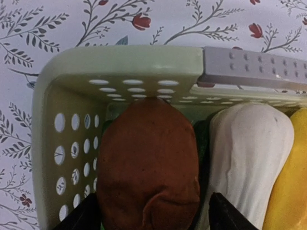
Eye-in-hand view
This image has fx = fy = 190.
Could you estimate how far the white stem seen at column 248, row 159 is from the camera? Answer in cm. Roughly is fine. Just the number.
9
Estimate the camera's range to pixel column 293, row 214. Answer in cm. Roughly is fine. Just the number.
8
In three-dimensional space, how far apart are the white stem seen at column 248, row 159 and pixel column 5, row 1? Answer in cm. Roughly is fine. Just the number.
28
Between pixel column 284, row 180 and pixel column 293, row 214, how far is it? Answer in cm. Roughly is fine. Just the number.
2
